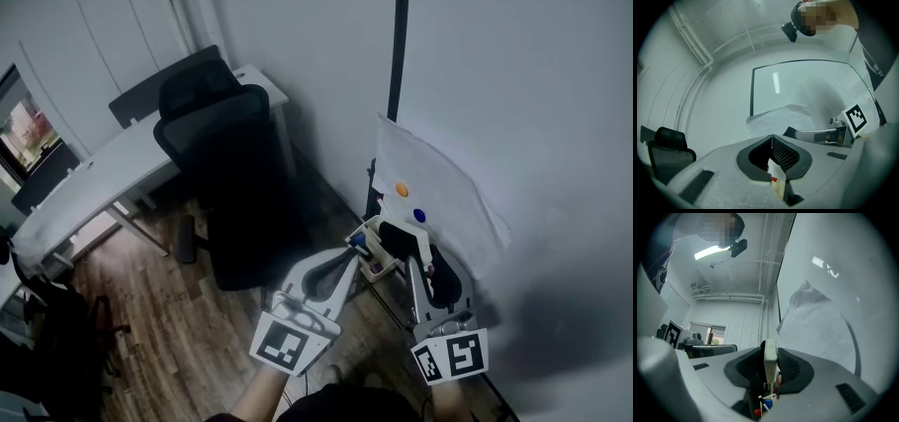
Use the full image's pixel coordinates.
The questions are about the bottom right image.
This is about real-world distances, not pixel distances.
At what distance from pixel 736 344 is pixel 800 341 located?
1.994 m

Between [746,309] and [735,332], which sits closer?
[735,332]

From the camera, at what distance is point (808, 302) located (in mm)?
104

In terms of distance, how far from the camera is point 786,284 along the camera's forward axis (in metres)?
0.287

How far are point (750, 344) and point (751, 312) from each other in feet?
3.703

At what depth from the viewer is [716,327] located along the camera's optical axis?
6.156 feet

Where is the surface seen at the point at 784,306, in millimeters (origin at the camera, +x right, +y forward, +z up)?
(75, 296, 54)

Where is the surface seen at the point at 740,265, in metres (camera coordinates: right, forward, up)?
(-1.004, 1.661, 1.858)

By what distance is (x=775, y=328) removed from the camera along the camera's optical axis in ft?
5.934

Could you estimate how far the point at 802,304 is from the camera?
0.400 ft

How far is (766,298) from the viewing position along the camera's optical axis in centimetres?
264.7

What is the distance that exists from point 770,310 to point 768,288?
96.7cm

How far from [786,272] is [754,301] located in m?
2.154

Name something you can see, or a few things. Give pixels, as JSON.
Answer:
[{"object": "box", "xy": [768, 405]}, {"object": "eraser", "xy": [769, 362]}]

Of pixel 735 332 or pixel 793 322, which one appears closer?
pixel 793 322

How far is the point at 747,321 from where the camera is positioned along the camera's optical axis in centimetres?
201.5

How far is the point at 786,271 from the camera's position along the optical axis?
276mm

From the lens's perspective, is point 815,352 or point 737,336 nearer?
point 815,352
